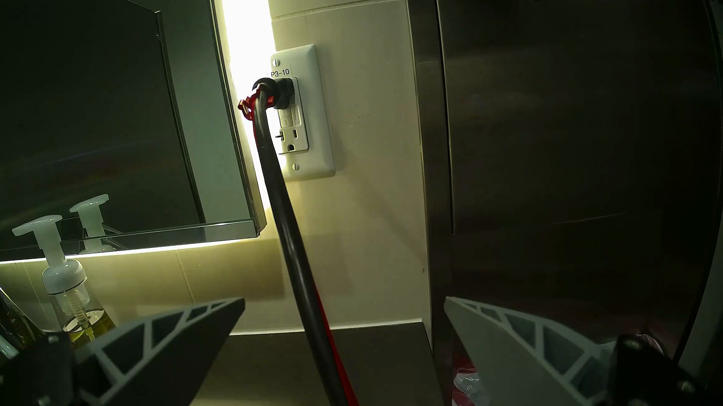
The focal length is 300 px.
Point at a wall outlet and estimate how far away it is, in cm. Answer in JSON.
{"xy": [304, 116], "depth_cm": 27.9}
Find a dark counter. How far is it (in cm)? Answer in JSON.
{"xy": [273, 405], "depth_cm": 26.7}
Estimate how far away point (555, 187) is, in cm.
29.0
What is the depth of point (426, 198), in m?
0.297
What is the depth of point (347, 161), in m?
0.296
